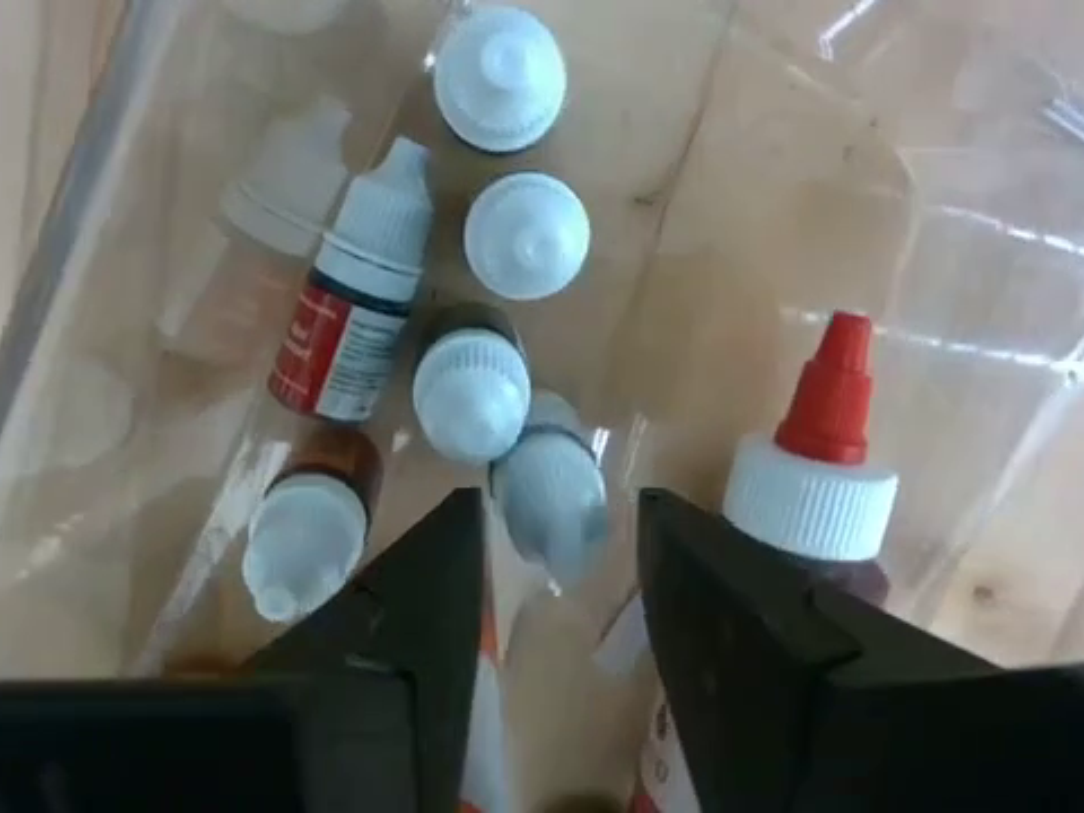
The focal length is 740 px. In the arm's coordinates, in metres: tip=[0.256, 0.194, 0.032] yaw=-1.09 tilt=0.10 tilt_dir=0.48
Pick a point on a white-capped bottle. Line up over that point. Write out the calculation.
White-capped bottle: at (552, 484)
Where the gripper would land: (576, 527)
Gap right in the image ≈ -0.003 m
Gap up in the image ≈ 0.006 m
Image right, in the arm's axes = (cos(yaw), sin(yaw)) = (cos(-1.09), sin(-1.09)) = (0.462, -0.887)
Image up, in the arm's axes = (-sin(yaw), cos(yaw)) = (0.887, 0.462)
Move = gap right * image right + gap up * image up = -0.003 * (0.462, -0.887) + 0.006 * (0.887, 0.462) = (0.004, 0.005) m
New position = tip + move = (0.256, 0.194) + (0.004, 0.005) = (0.260, 0.199) m
Length of the move = sqrt(0.004^2 + 0.005^2) = 0.006 m
Lined up already (within 0.02 m)? 0.006 < 0.02, so yes
